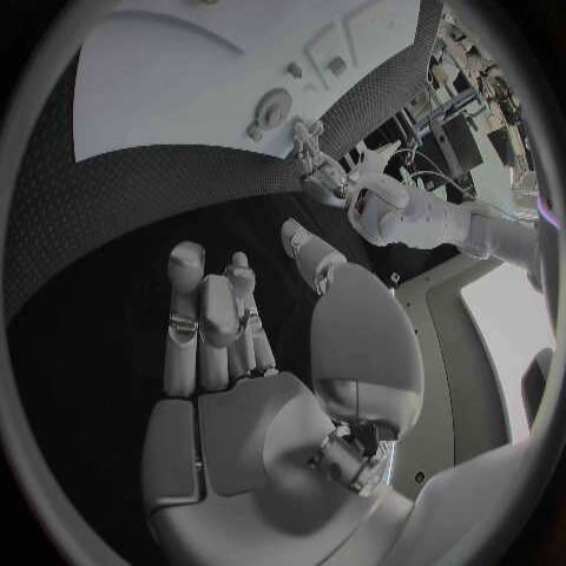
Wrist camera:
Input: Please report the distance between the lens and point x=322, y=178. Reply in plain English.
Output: About 31.6 centimetres from the camera.
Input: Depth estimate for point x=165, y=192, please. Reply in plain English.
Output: Close to 19.0 centimetres.
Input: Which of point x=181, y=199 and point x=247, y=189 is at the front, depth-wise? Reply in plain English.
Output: Point x=181, y=199 is closer to the camera.
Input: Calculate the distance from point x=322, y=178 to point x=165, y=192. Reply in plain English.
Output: About 30.5 centimetres apart.
